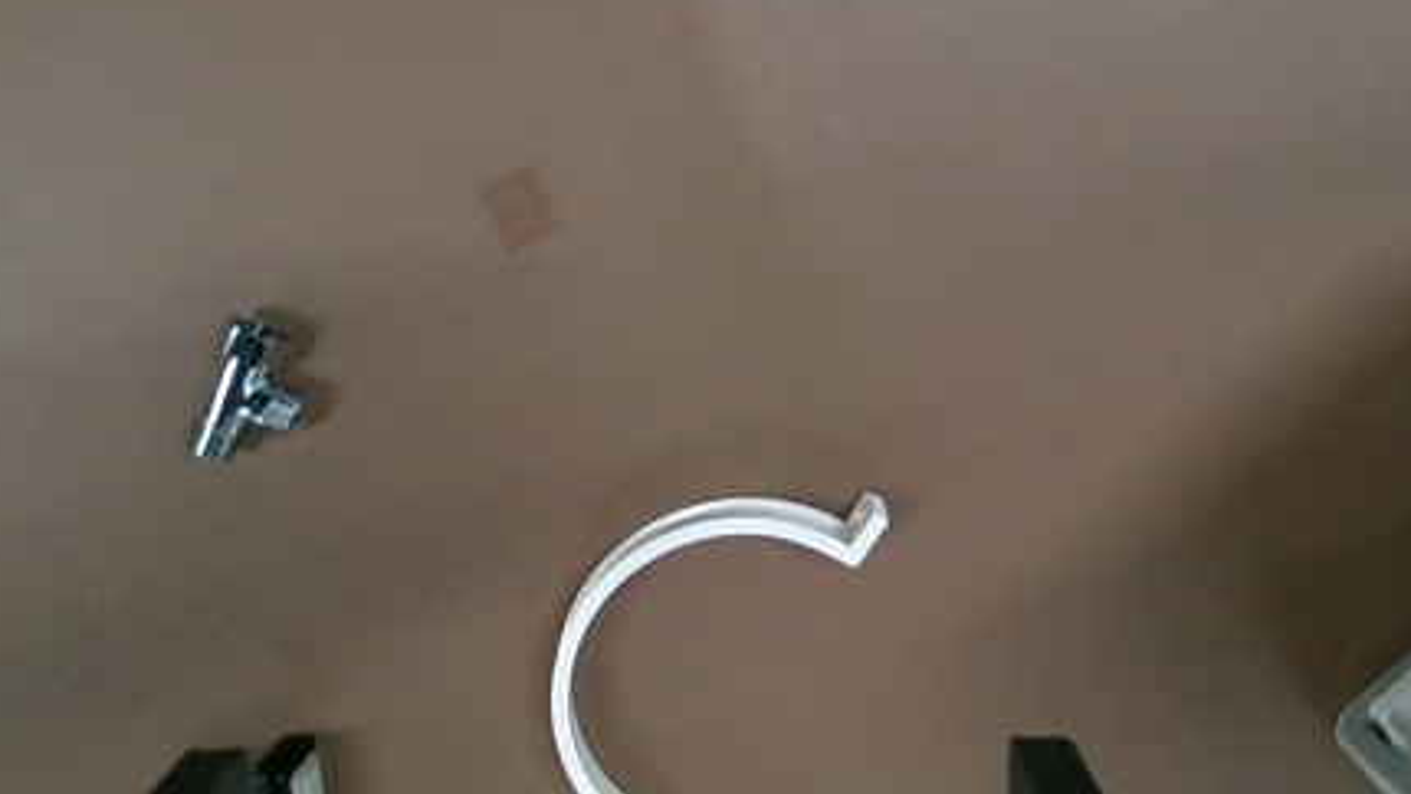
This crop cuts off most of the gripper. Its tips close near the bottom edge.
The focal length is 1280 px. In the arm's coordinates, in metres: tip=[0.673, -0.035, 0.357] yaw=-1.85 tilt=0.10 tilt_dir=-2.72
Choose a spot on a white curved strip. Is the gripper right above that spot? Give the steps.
White curved strip: at (743, 516)
Where the gripper would land: (636, 295)
Offset right in the image ≈ 0.042 m
Offset up in the image ≈ -0.091 m
Image right, in the arm's axes = (cos(yaw), sin(yaw)) = (cos(-1.85), sin(-1.85)) = (-0.276, -0.961)
Image up, in the arm's axes = (-sin(yaw), cos(yaw)) = (0.961, -0.276)
Move = offset right × image right + offset up × image up = 0.042 × (-0.276, -0.961) + (-0.091) × (0.961, -0.276) = (-0.099, -0.015) m
New position = tip + move = (0.673, -0.035) + (-0.099, -0.015) = (0.574, -0.050) m
Distance to move = √((-0.099)² + (-0.015)²) = 0.100 m
Lined up (within 0.02 m)? 0.100 ≥ 0.02, so no
